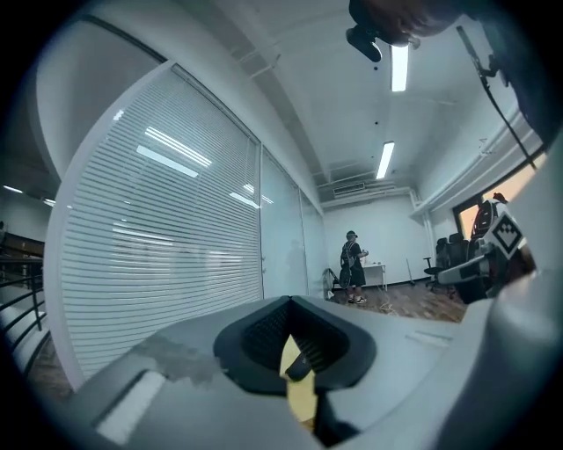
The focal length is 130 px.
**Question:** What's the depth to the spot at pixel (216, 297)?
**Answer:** Around 63 cm.

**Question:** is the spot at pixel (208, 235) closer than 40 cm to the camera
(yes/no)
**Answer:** No.

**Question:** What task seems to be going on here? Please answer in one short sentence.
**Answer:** It isn't clear, but the gripper may just be being held or set up while no obvious object is being handled.

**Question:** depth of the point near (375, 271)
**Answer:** Around 305 cm.

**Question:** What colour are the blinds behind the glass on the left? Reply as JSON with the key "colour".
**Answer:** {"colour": "white"}

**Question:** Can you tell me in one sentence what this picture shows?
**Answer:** It is a fisheye view over a gripper in a white-walled office, with glass partitions and blinds on the left, a person standing near the far wall, and part of someone's head close to the camera at the top.

